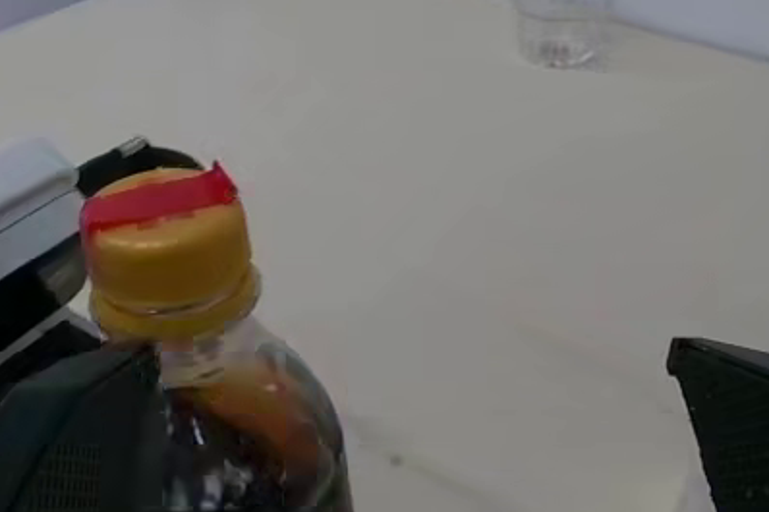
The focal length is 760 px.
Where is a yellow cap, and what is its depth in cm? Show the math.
Position in the image: (169, 279)
Endpoints: (91, 295), (249, 260)
Apparent size = sqrt((249 - 91)**2 + (295 - 260)**2) = 162 px
Actual size ~ 2.9 cm
Distance = focal length * actual size / apparent size = 760 * 2.9 / 162 = 13.6 cm
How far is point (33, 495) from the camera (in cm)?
6.6
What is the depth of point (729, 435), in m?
0.090
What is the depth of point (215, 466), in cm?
15.3
